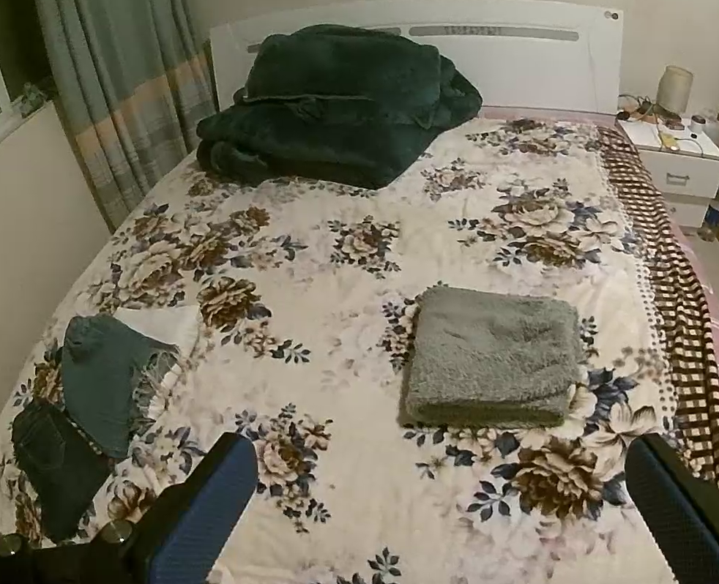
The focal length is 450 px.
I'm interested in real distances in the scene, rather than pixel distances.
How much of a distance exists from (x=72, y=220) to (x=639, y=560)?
6.412 feet

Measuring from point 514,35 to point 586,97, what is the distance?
0.42 meters

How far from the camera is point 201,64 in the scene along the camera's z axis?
191.6 centimetres

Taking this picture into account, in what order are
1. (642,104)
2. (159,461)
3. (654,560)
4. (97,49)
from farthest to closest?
(642,104)
(97,49)
(159,461)
(654,560)

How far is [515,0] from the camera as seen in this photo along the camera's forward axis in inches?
58.01

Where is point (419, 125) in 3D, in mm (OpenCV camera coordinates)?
(199, -599, 1511)

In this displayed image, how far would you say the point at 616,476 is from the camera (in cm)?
61.5

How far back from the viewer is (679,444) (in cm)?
61.3

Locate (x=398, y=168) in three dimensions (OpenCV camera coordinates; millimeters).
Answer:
(118, -395, 1384)

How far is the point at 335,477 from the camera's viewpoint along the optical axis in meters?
0.73

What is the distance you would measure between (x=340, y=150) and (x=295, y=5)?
95.0cm

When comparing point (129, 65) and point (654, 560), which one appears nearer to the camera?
point (654, 560)

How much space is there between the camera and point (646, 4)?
1.32 meters

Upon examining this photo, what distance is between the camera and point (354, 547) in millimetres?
638

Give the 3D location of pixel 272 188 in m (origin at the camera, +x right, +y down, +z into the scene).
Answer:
(-0.292, -0.337, 1.423)

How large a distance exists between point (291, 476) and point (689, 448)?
726 mm

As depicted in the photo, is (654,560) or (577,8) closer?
(654,560)

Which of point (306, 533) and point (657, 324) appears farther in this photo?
point (657, 324)

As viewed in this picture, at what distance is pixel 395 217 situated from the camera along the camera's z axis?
122.4 cm

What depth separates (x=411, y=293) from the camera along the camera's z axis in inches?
39.60

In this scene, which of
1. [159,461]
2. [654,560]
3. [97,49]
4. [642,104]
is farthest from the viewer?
[642,104]

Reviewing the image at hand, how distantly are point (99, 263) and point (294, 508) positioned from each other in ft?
3.46

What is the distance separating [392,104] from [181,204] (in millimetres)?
812
